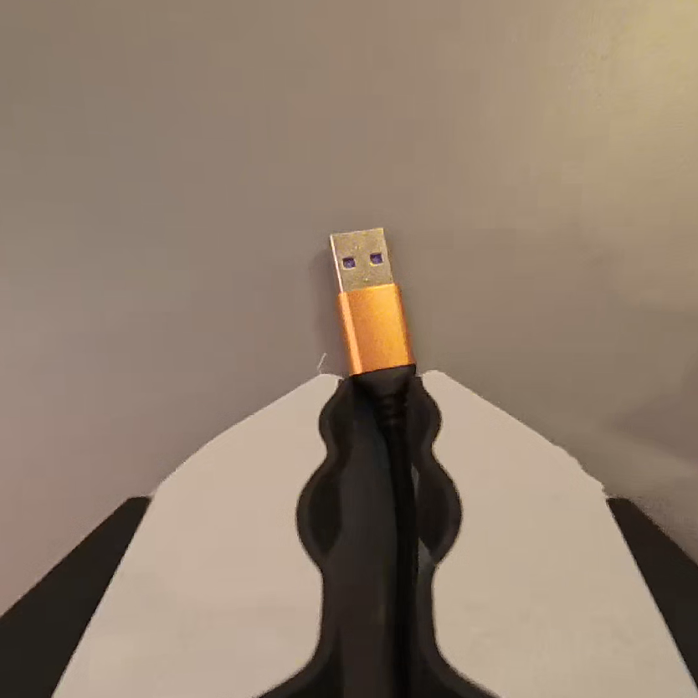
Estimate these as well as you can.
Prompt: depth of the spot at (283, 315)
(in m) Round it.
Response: Looks like 0.15 m.

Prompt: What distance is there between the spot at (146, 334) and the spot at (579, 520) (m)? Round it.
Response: About 0.10 m.

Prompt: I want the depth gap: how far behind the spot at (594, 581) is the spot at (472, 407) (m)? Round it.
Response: 0.04 m behind.

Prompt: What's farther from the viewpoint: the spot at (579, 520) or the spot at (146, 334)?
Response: The more distant is the spot at (146, 334).

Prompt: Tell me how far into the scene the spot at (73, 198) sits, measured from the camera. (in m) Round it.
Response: Depth: 0.15 m.

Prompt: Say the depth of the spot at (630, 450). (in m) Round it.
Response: Roughly 0.15 m from the viewpoint.

